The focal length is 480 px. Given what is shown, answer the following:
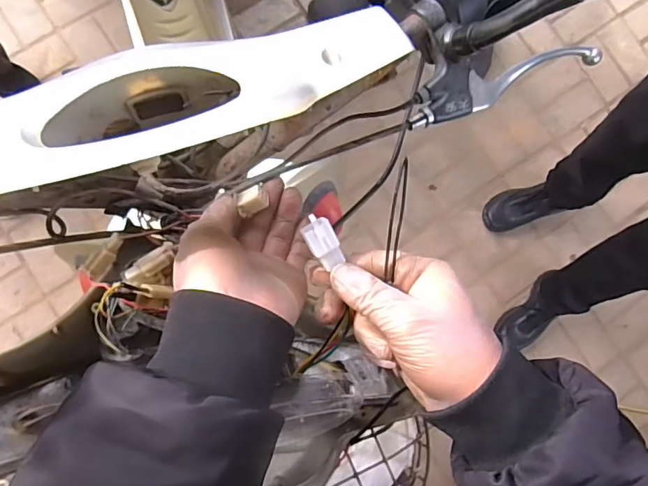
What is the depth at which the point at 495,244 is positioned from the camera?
4.262ft

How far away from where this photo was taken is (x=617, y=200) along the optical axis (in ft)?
4.45

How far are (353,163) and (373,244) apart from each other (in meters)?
0.23

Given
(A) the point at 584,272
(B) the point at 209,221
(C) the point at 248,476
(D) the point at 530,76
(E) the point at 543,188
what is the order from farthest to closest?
(D) the point at 530,76
(E) the point at 543,188
(A) the point at 584,272
(B) the point at 209,221
(C) the point at 248,476

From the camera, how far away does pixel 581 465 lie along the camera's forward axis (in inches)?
9.36

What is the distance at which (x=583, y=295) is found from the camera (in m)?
1.10

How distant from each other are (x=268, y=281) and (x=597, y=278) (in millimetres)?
980

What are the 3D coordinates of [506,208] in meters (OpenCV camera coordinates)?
(0.479, -0.091, 1.260)

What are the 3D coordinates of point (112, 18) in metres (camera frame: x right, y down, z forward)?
(-0.566, -0.599, 1.282)

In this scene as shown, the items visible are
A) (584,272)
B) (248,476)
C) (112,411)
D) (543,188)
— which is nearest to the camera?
(112,411)

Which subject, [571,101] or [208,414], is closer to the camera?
[208,414]

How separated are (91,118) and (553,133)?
127.4 centimetres

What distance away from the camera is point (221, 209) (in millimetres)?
321

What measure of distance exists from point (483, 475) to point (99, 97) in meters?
0.36

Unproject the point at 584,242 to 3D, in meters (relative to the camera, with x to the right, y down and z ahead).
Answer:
(0.696, -0.001, 1.286)

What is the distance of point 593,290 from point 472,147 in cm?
46.9

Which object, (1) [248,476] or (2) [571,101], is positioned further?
(2) [571,101]

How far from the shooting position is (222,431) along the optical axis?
22.4 cm

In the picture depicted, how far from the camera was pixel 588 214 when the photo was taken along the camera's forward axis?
1.27m

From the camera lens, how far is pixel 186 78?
369mm

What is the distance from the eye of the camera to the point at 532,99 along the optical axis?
1353 mm

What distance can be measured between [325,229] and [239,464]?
0.437 ft

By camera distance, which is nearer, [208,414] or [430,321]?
[208,414]
